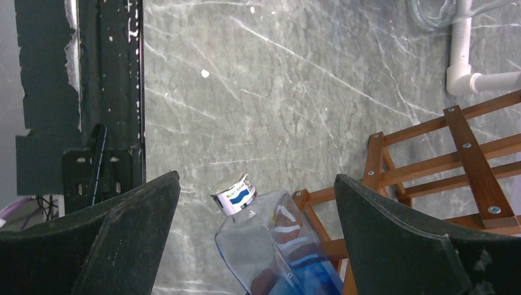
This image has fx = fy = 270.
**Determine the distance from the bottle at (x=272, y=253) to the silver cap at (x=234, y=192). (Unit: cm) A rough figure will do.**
Roughly 6 cm in a straight line.

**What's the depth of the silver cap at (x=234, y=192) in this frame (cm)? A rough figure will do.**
That's 21 cm.

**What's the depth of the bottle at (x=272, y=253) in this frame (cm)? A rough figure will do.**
I'd say 21 cm.

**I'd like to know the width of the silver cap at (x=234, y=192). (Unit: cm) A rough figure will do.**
Around 3 cm across.

